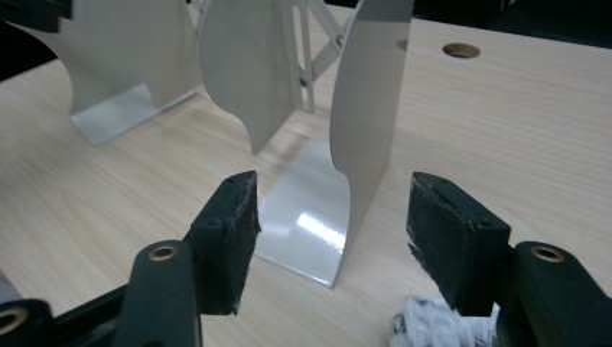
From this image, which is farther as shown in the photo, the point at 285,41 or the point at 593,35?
the point at 593,35

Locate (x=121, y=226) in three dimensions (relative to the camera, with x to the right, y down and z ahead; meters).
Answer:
(-0.155, 0.045, 0.263)

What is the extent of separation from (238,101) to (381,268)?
0.17 metres

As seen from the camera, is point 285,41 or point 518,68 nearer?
point 285,41

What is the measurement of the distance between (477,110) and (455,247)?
1.052 ft

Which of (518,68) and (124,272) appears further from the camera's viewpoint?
(518,68)

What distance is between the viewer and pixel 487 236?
0.07m

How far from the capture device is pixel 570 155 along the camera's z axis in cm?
28.5

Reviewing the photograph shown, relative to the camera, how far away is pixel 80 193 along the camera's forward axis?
293 millimetres

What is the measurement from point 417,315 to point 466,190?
0.458 ft

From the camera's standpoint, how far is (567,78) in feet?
1.22

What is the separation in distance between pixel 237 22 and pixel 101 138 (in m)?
0.24

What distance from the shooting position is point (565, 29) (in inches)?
36.11

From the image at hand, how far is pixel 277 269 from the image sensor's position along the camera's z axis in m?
0.23

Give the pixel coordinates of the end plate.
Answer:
(364, 130)

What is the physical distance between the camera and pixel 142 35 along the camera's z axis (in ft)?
1.08

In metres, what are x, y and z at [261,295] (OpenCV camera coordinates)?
(-0.030, 0.083, 0.214)

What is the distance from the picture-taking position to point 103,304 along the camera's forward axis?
6.0 centimetres
